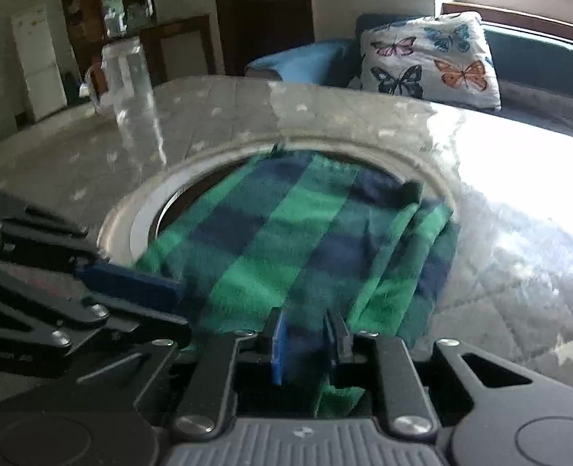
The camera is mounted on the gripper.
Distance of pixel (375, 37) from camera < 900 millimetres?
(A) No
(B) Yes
A
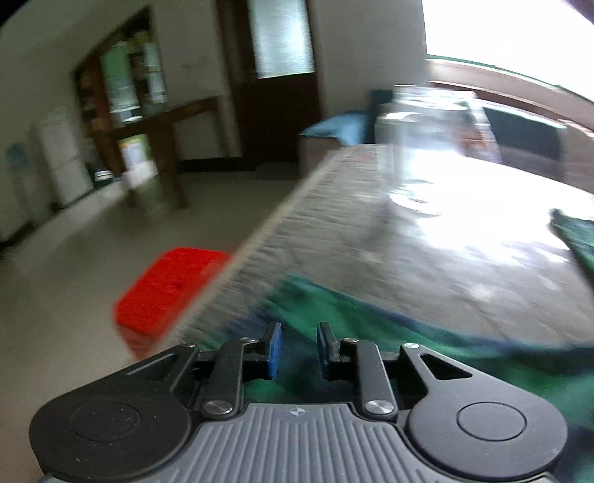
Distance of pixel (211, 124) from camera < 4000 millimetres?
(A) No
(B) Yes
B
